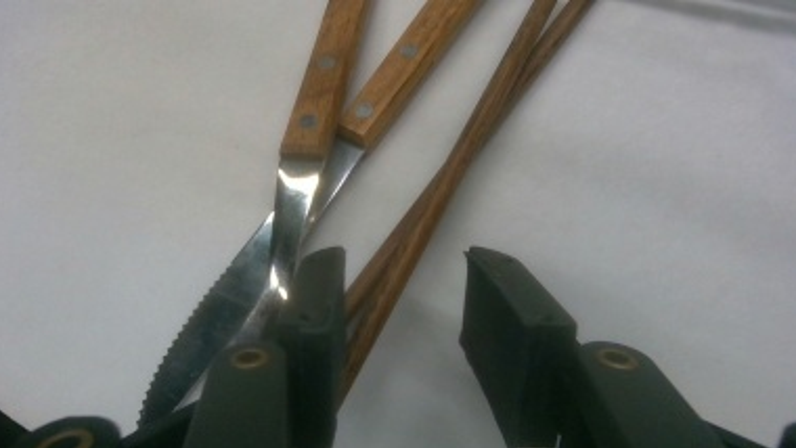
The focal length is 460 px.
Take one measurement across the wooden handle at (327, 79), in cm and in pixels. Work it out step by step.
Physical span: about 1.4 cm
Opposite edges: (307, 73), (347, 86)
Apparent span = sqrt((347 - 307)^2 + (86 - 73)^2) = 42 px
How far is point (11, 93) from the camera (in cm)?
18.0
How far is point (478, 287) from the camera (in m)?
0.091
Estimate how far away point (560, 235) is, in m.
0.131
